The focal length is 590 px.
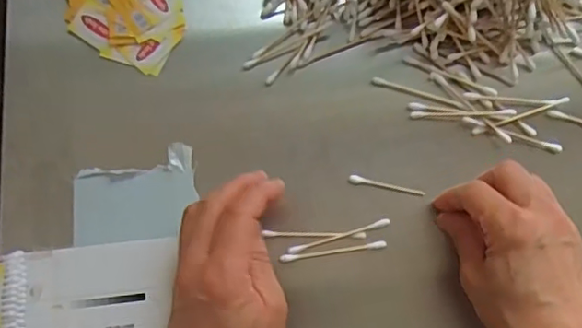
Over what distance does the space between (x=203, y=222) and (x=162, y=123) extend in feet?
0.345

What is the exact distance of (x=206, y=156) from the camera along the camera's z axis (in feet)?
1.397

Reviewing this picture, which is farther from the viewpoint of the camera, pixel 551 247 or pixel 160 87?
pixel 160 87

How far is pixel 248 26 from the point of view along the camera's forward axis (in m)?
0.448

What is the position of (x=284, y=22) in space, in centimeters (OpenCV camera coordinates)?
(-0.5, -10.7, 44.9)

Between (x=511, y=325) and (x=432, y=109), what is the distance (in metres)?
0.163

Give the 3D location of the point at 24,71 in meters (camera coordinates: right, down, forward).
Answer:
(-0.199, -0.069, 0.442)

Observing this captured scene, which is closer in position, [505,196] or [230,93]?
[505,196]

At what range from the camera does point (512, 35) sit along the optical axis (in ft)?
1.397

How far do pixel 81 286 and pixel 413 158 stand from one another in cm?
24.7

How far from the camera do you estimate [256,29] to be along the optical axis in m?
0.447

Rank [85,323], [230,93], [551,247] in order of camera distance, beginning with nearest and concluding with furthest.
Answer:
[551,247] → [85,323] → [230,93]

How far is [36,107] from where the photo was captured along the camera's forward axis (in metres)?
0.437

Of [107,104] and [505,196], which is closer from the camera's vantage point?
[505,196]

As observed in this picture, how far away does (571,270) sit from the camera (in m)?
0.337

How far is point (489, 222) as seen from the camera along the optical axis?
1.135 feet

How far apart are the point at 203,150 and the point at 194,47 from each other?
8.0cm

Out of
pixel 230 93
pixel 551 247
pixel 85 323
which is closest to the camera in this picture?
pixel 551 247

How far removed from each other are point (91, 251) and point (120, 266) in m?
0.023

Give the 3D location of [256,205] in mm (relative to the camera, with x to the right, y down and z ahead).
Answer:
(-21, 25, 356)

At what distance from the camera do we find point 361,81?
437mm

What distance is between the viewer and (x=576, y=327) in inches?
12.72

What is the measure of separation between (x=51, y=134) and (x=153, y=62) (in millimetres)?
91
